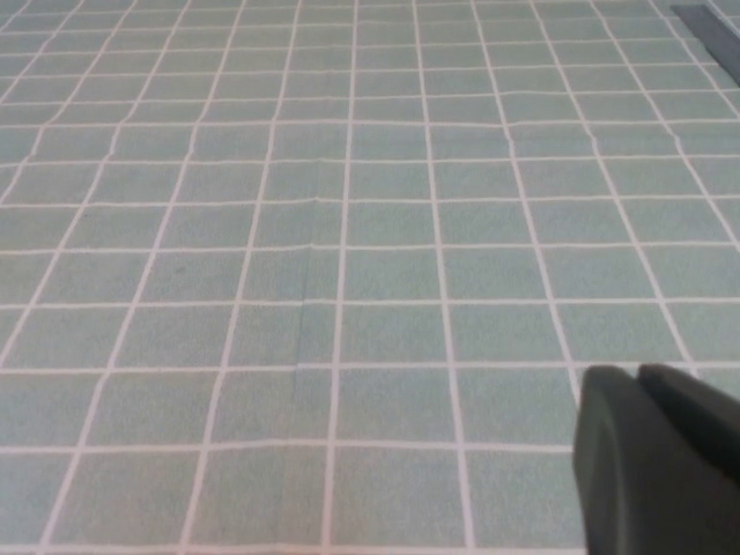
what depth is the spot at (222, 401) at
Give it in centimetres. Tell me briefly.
The distance between the lens and the spot at (222, 401) is 29.0 centimetres.
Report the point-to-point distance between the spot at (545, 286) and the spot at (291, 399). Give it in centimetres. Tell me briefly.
Taking depth into account, the spot at (545, 286) and the spot at (291, 399) are 13.5 centimetres apart.
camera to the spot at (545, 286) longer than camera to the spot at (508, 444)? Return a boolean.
True
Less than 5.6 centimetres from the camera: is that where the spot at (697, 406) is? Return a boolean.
False
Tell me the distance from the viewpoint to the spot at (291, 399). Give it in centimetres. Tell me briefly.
Measured from the camera, the spot at (291, 399) is 29.0 centimetres away.
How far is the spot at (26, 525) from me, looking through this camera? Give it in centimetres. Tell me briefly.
Relative to the camera, the spot at (26, 525) sits at a depth of 25.2 centimetres.
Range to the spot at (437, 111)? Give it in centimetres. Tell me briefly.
Measured from the camera, the spot at (437, 111) is 47.4 centimetres away.
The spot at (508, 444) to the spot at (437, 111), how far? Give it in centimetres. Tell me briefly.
The distance separating the spot at (508, 444) and the spot at (437, 111) is roughly 27.1 centimetres.
